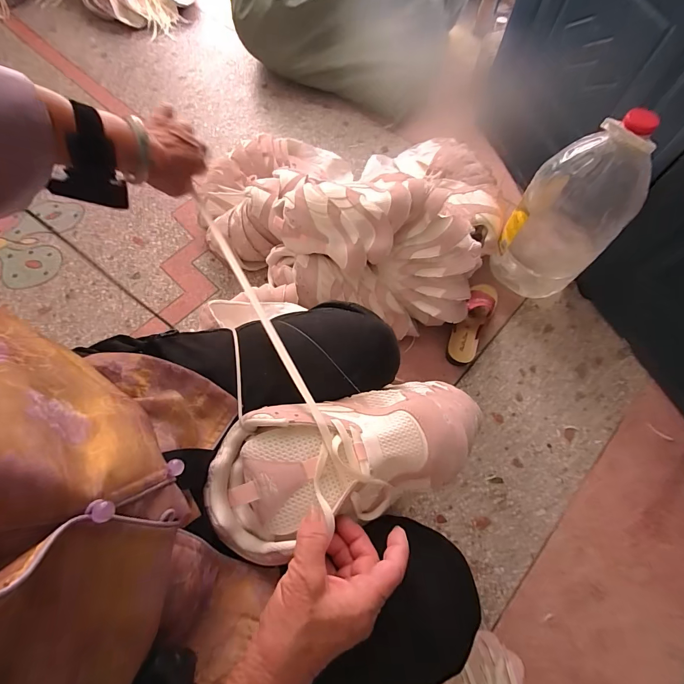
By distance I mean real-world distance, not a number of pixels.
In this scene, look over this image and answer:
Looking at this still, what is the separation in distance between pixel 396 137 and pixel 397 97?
0.131 m

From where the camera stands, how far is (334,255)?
722mm

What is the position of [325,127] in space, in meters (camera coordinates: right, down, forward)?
(-0.055, -0.692, 1.154)

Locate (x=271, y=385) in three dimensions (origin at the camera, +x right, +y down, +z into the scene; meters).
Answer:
(-0.071, 0.044, 0.363)

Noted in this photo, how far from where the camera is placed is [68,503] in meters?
0.171

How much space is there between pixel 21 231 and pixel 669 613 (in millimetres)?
1707

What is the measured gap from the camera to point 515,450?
0.776 m

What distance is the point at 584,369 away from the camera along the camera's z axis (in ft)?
2.764

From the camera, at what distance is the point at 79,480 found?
17.7 cm

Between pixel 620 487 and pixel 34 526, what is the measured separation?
951mm

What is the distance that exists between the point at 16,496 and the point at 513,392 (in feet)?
2.815

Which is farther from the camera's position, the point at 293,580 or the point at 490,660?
the point at 490,660

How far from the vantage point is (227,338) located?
39.6 cm

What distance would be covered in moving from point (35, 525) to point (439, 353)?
775 mm

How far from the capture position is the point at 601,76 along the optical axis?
0.737 m

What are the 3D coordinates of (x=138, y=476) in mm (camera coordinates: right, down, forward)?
(-115, 76, 202)

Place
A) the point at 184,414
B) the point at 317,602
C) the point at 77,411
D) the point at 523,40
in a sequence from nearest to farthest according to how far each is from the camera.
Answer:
1. the point at 77,411
2. the point at 317,602
3. the point at 184,414
4. the point at 523,40

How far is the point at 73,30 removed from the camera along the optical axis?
4.256ft

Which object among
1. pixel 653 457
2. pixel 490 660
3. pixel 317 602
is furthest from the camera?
pixel 653 457

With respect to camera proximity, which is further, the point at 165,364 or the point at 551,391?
the point at 551,391

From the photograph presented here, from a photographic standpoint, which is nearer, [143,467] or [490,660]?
[143,467]

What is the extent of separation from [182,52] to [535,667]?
1.982 m

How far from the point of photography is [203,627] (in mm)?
281
